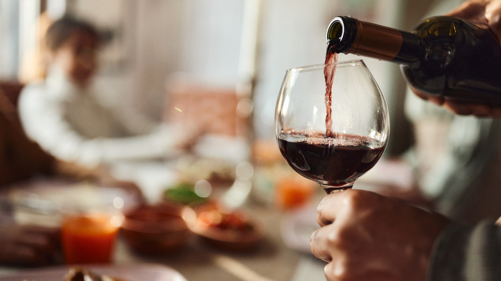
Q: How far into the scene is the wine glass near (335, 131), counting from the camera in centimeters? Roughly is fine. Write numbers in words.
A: sixty centimetres
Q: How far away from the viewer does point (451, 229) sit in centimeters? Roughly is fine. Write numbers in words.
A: fifty-three centimetres
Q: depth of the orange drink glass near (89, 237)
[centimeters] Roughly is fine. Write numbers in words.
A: eighty centimetres
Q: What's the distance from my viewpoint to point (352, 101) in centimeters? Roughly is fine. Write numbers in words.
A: sixty centimetres
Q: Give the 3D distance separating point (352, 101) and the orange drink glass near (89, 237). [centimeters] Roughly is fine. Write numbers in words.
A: forty-two centimetres
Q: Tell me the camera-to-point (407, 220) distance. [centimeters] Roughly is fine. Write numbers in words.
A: fifty-four centimetres
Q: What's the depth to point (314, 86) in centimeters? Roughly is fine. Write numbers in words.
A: sixty-one centimetres
